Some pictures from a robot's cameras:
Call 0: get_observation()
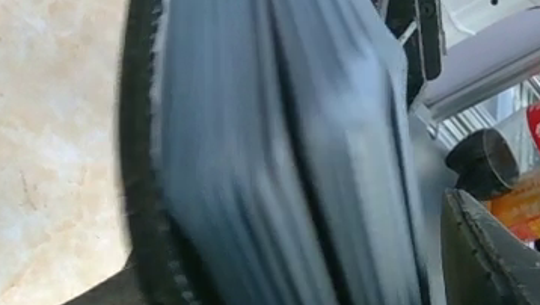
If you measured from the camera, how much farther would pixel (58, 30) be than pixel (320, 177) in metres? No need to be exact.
Roughly 0.52m.
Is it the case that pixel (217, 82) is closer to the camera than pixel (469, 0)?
Yep
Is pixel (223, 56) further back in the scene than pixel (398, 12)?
Nope
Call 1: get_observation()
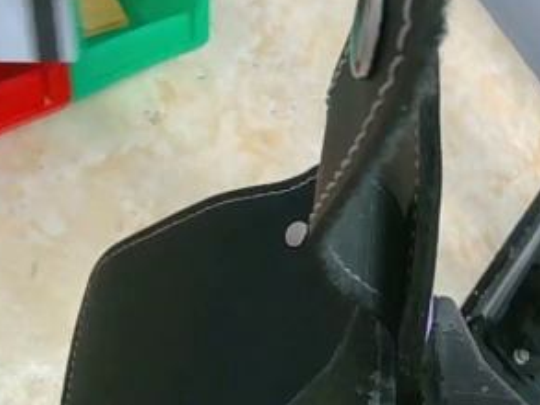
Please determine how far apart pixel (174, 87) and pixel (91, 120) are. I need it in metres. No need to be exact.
Straight line: 0.07m.
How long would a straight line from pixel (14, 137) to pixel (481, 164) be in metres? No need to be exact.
Roughly 0.43m.
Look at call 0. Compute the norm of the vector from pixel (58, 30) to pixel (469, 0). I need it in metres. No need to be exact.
Roughly 0.36m.
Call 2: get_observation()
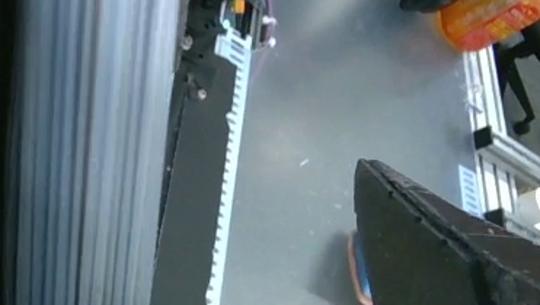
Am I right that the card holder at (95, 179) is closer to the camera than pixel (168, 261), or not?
Yep
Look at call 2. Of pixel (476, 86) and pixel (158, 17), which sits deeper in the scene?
Pixel (476, 86), by depth.
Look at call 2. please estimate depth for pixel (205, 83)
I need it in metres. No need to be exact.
0.59m.
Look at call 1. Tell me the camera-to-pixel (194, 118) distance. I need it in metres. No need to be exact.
Its depth is about 0.58m.
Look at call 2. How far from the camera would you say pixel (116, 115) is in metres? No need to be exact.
Pixel (116, 115) sits about 0.08m away.
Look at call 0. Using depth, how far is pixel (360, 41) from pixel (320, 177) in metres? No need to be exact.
About 0.02m apart.
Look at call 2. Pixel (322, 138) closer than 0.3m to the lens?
Nope
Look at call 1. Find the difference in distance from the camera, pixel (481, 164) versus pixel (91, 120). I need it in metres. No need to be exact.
0.21m more distance.
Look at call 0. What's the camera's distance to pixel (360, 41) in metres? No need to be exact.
Approximately 0.08m.
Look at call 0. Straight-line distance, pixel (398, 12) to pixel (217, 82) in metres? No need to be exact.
About 0.16m.
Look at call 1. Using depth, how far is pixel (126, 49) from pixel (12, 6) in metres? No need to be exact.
roughly 0.15m
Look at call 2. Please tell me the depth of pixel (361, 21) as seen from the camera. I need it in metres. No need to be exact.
Its depth is about 0.83m.
